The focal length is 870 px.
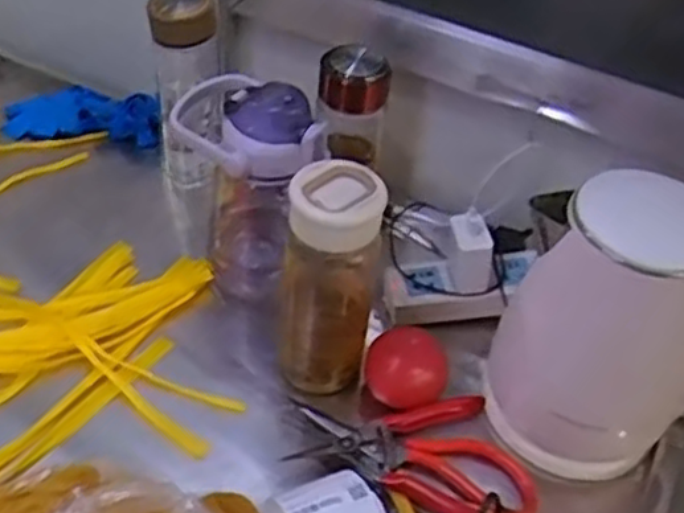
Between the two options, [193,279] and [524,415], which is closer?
[524,415]

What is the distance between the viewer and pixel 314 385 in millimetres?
761

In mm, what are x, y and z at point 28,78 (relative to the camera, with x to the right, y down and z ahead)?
(-403, -228, 1086)

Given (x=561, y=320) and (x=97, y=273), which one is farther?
(x=97, y=273)

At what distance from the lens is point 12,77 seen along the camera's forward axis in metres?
1.094

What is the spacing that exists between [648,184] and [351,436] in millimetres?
304

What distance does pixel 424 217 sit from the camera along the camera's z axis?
36.95 inches

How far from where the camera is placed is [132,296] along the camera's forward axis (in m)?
0.804

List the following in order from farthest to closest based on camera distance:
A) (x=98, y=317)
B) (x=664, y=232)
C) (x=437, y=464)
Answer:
(x=98, y=317) > (x=437, y=464) > (x=664, y=232)

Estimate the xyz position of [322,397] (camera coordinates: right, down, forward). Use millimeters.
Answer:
(-18, 123, 764)

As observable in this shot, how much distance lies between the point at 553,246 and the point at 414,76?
29.3 centimetres

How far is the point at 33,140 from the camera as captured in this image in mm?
1008

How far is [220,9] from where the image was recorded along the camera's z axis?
924 millimetres

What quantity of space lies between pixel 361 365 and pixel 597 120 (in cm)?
30.5

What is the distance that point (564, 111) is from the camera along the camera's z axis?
80.6 cm

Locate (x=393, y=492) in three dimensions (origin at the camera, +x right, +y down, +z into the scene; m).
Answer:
(0.040, 0.184, 0.687)

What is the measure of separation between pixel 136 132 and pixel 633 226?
0.602 meters

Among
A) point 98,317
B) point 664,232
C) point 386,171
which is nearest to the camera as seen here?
point 664,232

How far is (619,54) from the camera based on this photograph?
98.8 centimetres

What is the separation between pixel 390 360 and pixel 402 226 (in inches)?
9.33

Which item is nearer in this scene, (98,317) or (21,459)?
(21,459)

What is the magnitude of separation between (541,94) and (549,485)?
1.137 feet

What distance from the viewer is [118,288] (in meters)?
0.825
